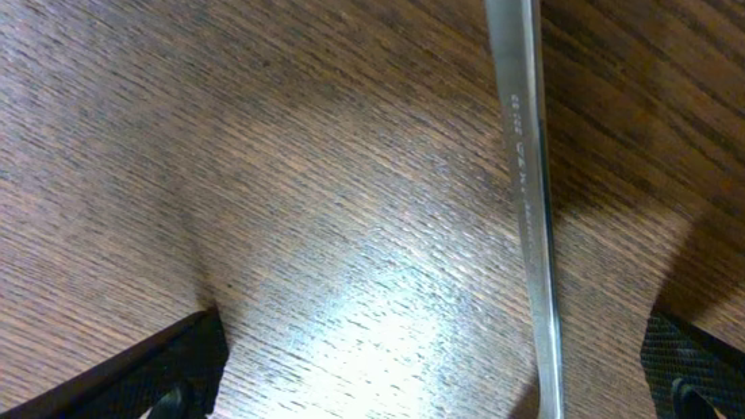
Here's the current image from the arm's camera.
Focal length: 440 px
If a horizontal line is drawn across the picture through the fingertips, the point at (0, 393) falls below it.
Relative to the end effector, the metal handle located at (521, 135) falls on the right.
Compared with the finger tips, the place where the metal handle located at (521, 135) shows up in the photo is higher.
